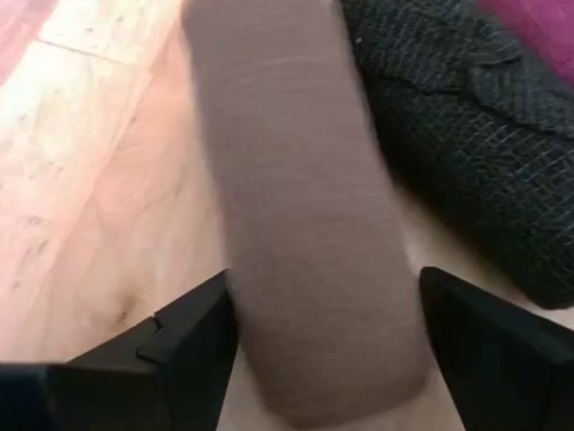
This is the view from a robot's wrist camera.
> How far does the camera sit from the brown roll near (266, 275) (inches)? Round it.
I'd estimate 4 inches.
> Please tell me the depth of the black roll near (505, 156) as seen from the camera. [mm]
About 91 millimetres from the camera.
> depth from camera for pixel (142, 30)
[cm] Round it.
It's roughly 14 centimetres from the lens.
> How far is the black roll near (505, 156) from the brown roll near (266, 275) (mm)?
That's roughly 63 millimetres.
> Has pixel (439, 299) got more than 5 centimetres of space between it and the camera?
yep
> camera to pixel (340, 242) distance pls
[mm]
It's about 89 millimetres away.
